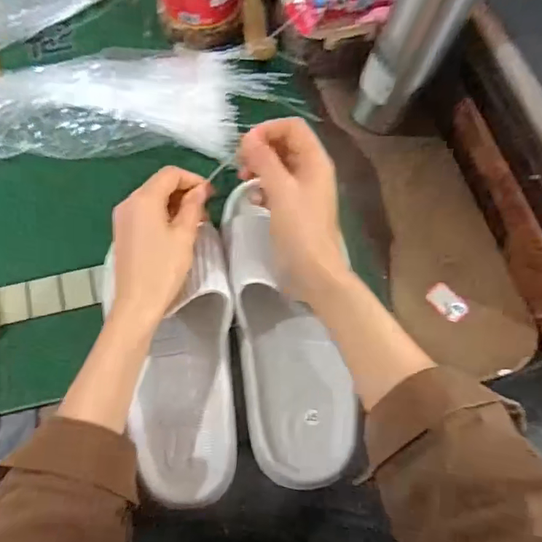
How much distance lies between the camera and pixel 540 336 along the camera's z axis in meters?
0.471

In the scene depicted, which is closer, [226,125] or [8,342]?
[8,342]

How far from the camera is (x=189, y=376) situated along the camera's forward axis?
1.283 feet

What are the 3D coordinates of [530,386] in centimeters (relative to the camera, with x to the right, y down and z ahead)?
(65.8, 31.3, 128.8)

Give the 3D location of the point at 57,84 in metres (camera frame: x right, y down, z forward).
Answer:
(-0.231, -0.193, 0.514)

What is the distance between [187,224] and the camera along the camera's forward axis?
1.227 feet

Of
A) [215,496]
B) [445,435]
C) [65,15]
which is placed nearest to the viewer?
[445,435]

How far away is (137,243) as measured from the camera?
13.60 inches

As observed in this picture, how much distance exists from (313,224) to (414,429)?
0.164m

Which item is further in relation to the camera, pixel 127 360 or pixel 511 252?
pixel 511 252

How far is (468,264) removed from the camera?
1.660ft

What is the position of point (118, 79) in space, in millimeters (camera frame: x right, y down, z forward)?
(-163, -193, 512)

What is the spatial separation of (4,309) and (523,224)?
48.3 cm

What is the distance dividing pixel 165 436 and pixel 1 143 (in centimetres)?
35.5

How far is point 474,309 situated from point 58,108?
473 mm

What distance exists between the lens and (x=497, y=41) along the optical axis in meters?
0.480

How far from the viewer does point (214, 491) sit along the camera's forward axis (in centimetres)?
34.4

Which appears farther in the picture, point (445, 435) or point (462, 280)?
point (462, 280)

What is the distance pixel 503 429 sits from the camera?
12.00 inches

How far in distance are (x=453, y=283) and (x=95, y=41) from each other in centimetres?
50.0

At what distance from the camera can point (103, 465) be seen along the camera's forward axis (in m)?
0.282

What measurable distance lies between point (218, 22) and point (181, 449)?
47.3 cm

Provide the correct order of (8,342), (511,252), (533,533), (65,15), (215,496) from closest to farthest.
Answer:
(533,533) < (215,496) < (8,342) < (511,252) < (65,15)
